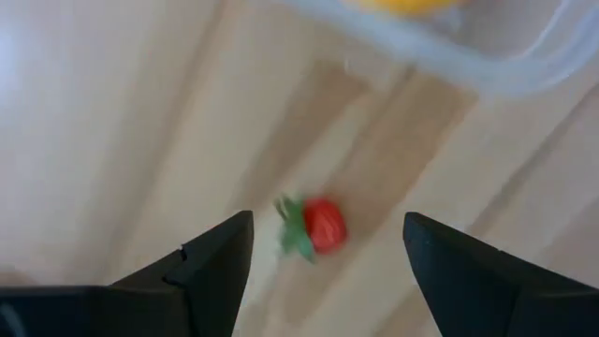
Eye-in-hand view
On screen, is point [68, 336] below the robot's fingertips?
Yes
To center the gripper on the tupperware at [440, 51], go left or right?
Right
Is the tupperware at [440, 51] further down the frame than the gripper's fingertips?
No
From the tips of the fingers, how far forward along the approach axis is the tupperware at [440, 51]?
0.076 metres
